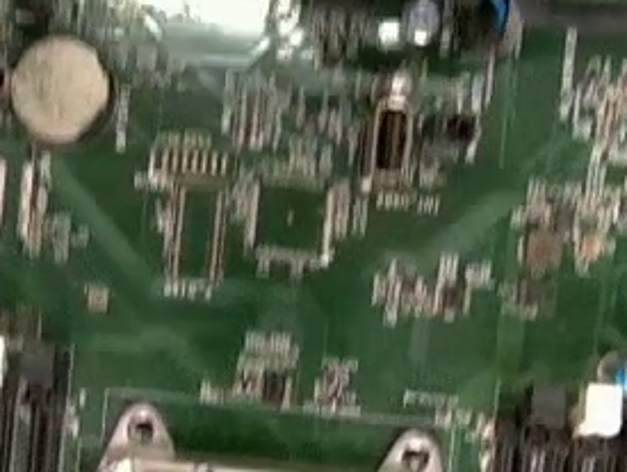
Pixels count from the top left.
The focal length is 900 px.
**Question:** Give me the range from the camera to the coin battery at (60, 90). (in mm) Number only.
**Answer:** 178

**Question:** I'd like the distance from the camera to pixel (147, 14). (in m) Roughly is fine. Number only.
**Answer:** 0.19

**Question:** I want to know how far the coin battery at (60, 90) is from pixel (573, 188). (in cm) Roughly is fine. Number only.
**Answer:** 11

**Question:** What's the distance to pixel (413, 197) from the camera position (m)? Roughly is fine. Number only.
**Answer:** 0.19

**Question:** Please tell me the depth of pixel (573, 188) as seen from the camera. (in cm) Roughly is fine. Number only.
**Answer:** 19

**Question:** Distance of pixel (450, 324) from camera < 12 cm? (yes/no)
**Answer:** no

